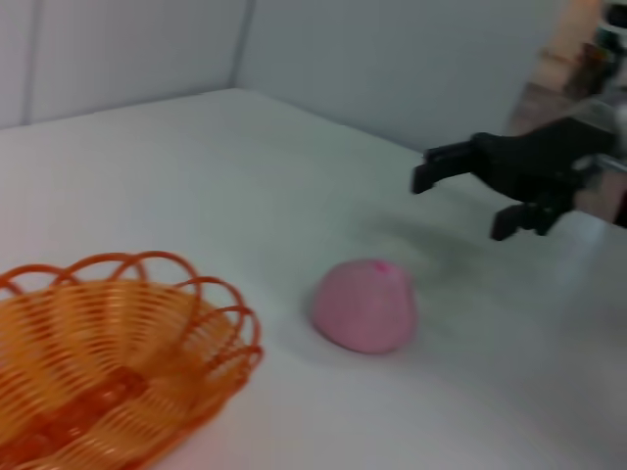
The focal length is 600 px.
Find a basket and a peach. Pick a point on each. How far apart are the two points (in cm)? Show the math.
Basket: at (109, 363), depth ≈ 28.0 cm
Peach: at (364, 305), depth ≈ 33.1 cm
Difference in the image plane ≈ 12.6 cm
Depth difference = 33.1 - 28.0 = 5.1 cm
Distance = √(difference in the image plane² + depth difference²) = √(12.6² + 5.1²) = 13.6 cm
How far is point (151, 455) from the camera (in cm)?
21.0
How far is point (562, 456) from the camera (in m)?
0.31
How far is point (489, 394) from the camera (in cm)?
34.4
